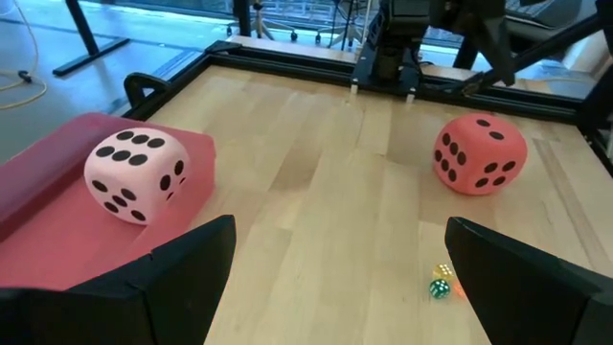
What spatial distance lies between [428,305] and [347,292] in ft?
0.23

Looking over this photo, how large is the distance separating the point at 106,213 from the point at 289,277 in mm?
205

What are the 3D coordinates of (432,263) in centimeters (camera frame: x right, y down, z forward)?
(11.6, 8.2, 28.9)

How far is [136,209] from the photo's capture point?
0.918 ft

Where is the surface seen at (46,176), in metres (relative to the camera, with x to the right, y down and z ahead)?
(-0.276, 0.002, 0.322)

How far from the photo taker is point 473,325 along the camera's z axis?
249mm

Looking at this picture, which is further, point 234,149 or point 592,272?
point 234,149

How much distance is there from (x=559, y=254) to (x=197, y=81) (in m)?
0.55

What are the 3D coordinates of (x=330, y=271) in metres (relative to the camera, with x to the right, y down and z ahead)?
(0.020, 0.088, 0.281)

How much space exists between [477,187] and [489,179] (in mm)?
15

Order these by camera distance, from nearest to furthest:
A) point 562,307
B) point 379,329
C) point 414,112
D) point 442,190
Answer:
point 562,307 → point 379,329 → point 442,190 → point 414,112

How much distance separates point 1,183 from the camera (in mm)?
291

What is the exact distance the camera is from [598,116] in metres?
0.46

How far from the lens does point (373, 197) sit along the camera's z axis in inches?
13.62

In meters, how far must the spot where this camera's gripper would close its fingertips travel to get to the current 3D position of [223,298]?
0.19

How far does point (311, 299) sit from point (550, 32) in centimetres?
68.9

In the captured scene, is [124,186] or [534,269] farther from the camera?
[124,186]

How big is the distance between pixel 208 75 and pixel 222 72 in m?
0.03

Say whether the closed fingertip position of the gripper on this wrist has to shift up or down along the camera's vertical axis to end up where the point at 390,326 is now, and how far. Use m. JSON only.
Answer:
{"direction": "down", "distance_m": 0.103}

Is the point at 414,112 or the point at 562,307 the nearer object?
the point at 562,307

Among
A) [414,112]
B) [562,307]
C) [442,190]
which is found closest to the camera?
[562,307]

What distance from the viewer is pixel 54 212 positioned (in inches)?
12.56

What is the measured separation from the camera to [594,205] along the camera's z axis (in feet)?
1.17

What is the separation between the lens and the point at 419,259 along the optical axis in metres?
0.29

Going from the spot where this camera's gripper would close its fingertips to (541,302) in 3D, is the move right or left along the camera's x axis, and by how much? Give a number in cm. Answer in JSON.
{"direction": "right", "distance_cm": 4.1}

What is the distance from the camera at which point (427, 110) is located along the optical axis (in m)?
0.47

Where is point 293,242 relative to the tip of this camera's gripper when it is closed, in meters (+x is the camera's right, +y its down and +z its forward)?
(-0.025, 0.047, 0.192)
